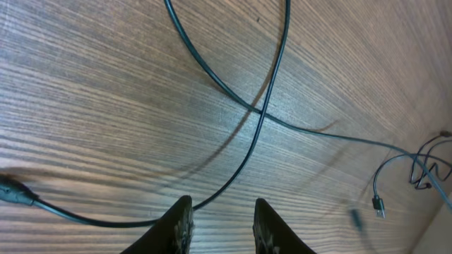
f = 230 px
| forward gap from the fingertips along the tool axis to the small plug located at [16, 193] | 3 cm. |
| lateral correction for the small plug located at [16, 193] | Left. |
